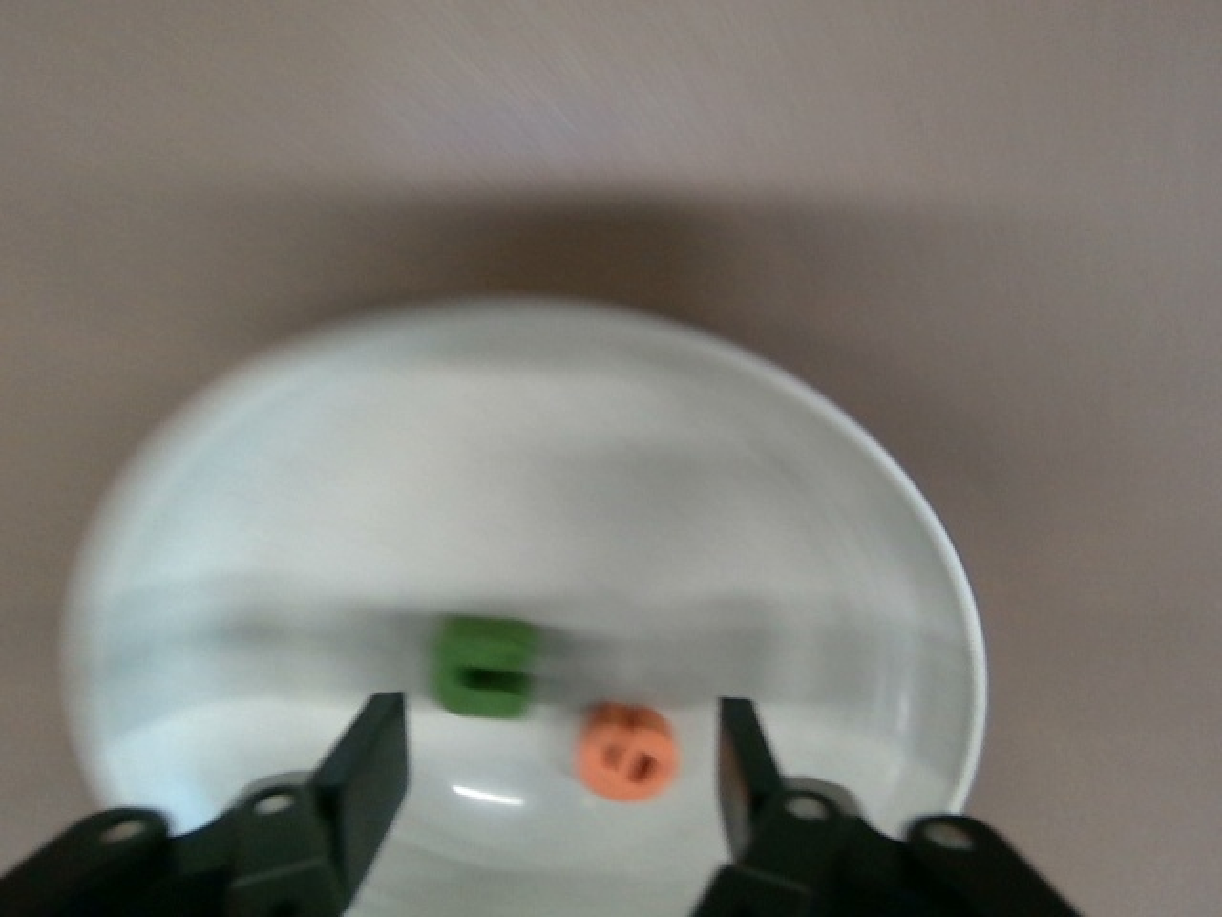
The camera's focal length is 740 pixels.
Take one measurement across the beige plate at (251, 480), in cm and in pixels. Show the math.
True size ≈ 21.1 cm
Edges: (67, 608), (974, 608)
Apparent size = 974 - 67 = 907 px
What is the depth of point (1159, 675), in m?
0.188
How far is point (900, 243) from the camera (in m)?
0.151
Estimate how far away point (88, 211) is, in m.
0.148
